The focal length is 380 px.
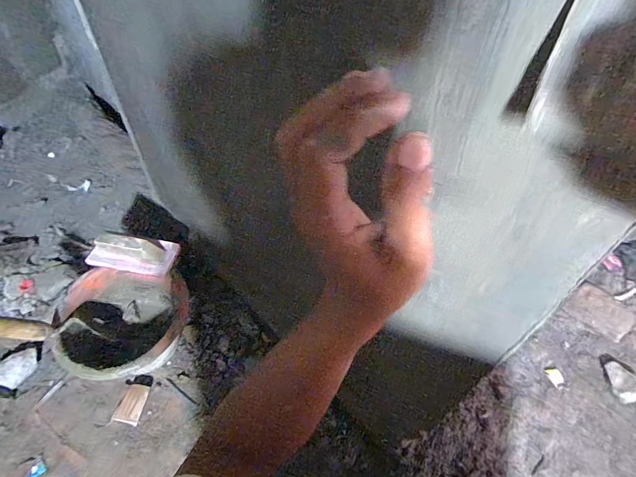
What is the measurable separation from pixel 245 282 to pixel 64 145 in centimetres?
82.6

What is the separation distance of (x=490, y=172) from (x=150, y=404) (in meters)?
0.777

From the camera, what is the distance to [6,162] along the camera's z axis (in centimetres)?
110.5

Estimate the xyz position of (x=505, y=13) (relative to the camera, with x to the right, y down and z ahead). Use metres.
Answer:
(0.097, -0.117, 0.200)

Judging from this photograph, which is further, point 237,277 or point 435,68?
point 237,277

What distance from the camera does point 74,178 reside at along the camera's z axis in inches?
45.57

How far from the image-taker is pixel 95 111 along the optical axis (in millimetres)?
1255

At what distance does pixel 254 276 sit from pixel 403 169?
72.5 centimetres

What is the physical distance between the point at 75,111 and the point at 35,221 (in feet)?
1.308

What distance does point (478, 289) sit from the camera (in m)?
0.321

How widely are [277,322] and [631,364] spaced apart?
0.794 meters

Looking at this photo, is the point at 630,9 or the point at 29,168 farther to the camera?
the point at 29,168

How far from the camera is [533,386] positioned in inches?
32.75

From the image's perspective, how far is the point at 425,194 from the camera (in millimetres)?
196

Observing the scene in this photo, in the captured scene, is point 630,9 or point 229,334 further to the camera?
point 229,334

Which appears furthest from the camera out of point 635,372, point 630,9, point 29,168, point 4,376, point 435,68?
point 29,168

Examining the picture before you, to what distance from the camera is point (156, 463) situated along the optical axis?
71.4 cm

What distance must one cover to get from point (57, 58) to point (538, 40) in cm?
137.7

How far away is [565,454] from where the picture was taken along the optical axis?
2.441ft

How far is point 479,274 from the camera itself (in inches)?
12.26

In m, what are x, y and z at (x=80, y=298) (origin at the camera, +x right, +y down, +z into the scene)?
(-0.479, 0.121, 0.742)

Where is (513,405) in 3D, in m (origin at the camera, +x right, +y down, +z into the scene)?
(0.403, 0.345, 0.799)

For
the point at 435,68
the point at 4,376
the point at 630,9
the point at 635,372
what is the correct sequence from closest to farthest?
1. the point at 630,9
2. the point at 435,68
3. the point at 4,376
4. the point at 635,372
